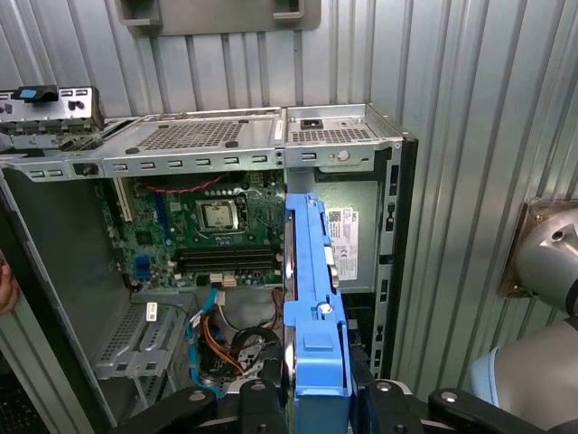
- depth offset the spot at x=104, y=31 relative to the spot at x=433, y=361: -23.9 cm
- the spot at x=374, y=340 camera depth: 37.1 cm
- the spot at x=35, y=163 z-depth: 27.7 cm
